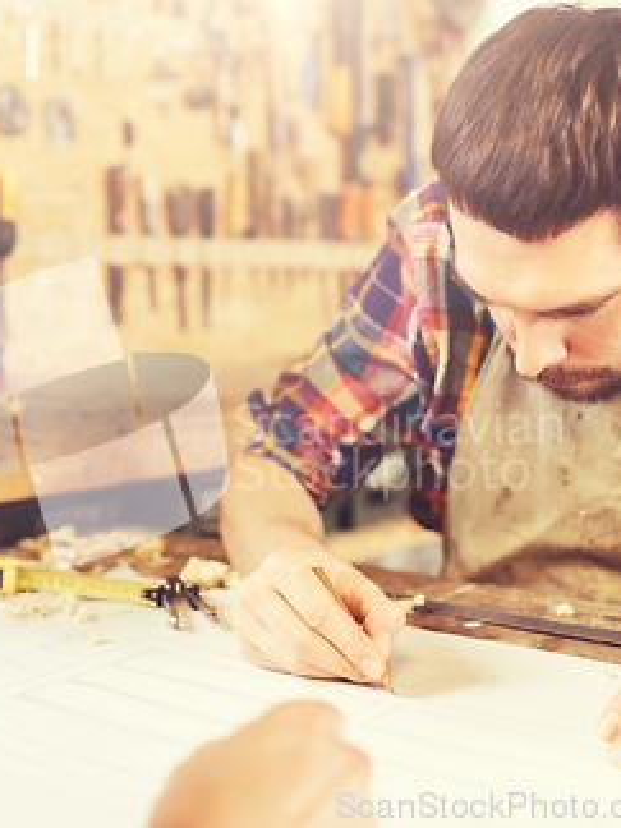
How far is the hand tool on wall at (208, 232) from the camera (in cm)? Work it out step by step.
Endpoints: (207, 188), (207, 326)
Actual size ≈ 31.8 cm
Apparent size = 326 - 188 = 138 px
Focal length ≈ 930 px
Depth = focal length * actual size / apparent size = 930 * 31.8 / 138 = 214.3 cm
